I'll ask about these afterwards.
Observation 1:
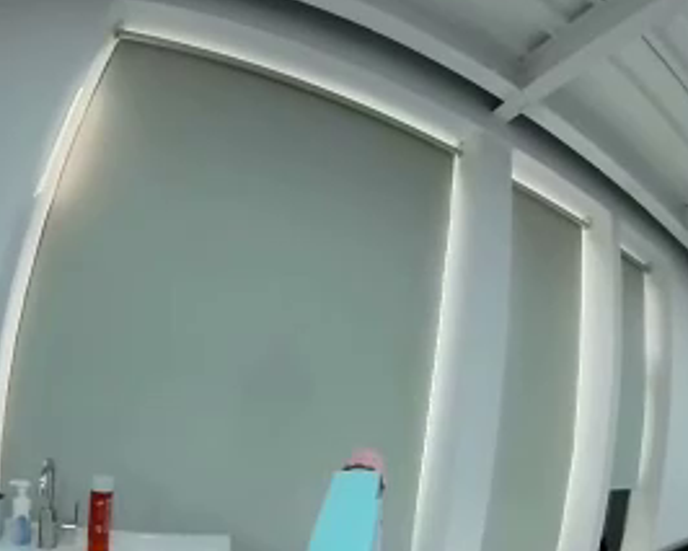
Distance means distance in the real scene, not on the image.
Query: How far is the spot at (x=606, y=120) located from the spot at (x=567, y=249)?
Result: 0.73 metres
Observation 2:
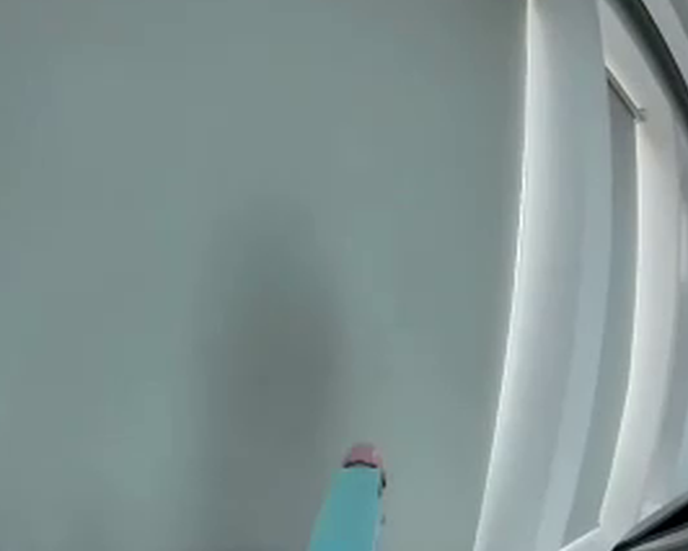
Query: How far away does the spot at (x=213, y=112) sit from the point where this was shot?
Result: 0.63 metres
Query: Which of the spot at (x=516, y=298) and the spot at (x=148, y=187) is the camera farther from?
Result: the spot at (x=516, y=298)
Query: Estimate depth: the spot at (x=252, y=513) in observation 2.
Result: 0.59 metres
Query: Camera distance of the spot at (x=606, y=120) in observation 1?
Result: 1.87 metres
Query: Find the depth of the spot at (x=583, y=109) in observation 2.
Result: 1.05 metres
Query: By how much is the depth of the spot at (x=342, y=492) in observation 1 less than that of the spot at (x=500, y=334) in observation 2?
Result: 0.92 metres
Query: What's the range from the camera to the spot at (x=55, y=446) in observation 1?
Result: 0.94 metres
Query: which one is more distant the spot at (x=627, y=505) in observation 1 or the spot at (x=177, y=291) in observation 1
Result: the spot at (x=627, y=505) in observation 1
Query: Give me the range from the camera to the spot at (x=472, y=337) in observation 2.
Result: 0.95 metres
